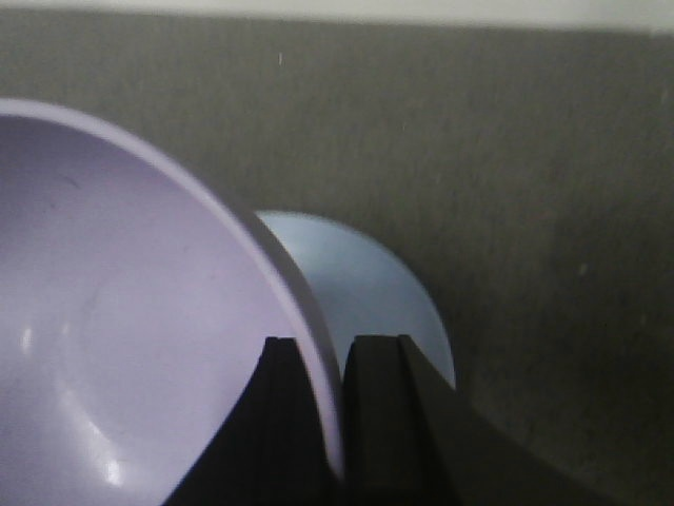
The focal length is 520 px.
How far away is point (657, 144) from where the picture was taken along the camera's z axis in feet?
1.266

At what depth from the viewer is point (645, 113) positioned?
1.343ft

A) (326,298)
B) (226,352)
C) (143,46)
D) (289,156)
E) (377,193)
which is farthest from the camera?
(143,46)

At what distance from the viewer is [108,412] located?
157 millimetres

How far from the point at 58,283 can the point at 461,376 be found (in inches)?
8.34

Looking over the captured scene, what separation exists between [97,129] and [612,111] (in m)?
0.416

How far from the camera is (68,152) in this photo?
4.67 inches

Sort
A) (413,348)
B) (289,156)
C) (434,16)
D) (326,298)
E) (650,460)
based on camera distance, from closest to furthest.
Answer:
(413,348)
(650,460)
(326,298)
(289,156)
(434,16)

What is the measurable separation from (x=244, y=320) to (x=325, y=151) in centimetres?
29.6

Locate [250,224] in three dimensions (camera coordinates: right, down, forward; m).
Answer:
(-0.017, -0.002, 0.101)

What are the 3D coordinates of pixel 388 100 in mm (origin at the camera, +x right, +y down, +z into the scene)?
(43, -118, 459)

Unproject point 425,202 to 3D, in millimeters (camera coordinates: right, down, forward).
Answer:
(62, -23, 374)

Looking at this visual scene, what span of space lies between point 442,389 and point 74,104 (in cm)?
52.6

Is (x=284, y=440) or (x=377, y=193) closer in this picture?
(x=284, y=440)

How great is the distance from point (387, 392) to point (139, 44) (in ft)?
1.935

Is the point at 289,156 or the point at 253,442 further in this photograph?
the point at 289,156

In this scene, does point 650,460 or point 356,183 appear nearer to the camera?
point 650,460

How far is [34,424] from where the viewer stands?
15.3 centimetres

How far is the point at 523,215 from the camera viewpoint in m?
0.357

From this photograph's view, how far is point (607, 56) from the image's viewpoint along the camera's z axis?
0.467 metres

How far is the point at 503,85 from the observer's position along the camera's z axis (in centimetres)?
45.4

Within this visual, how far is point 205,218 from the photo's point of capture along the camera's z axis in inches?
5.13

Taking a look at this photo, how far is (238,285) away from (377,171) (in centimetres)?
27.6
